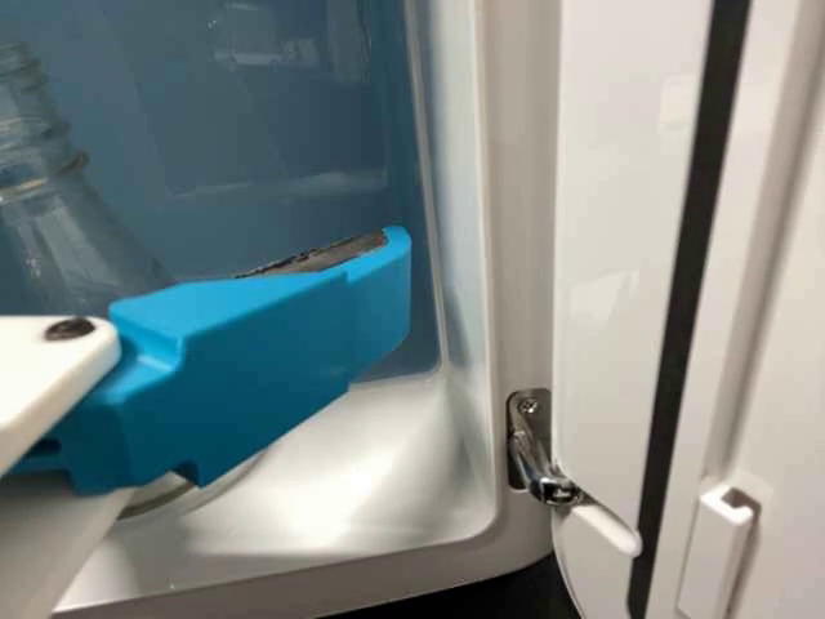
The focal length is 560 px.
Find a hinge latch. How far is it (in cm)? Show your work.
Location: (529, 406)
Edge pixels: (518, 391), (556, 506)
Size in the image = sqrt((556 - 518)**2 + (506 - 391)**2) = 121 px
Actual size ~ 2.9 cm
Distance = focal length * actual size / size in the image = 560 * 2.9 / 121 = 13.4 cm
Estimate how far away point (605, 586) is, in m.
0.140
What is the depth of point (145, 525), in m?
0.187
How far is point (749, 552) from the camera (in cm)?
10.4
